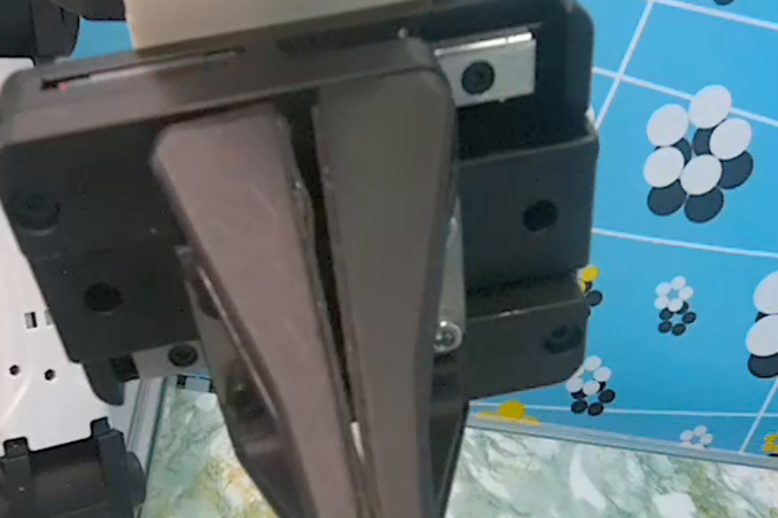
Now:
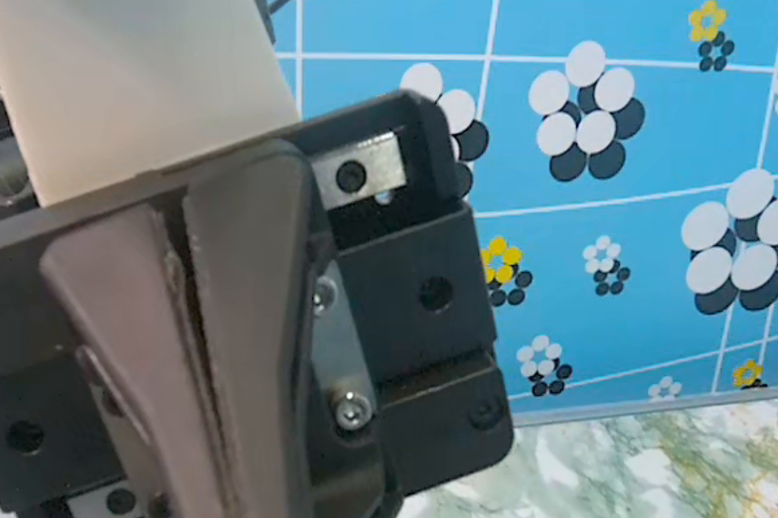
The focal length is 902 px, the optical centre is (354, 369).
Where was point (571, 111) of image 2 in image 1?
[683, 149]
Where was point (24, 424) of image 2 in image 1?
moved
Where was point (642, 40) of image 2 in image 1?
[769, 98]
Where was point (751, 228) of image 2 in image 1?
out of view
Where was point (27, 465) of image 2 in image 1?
moved
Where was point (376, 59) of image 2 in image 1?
hidden
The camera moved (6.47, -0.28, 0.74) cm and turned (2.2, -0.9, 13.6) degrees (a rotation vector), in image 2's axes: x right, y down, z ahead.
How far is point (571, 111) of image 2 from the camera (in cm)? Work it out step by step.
In image 1: (683, 149)
Lens distortion: small, but non-square pixels can throw off triangulation
Estimated depth ~ 78.6 cm
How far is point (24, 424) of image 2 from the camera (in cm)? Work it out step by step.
In image 1: it moved, so can't triangulate
Estimated depth ~ 17.4 cm
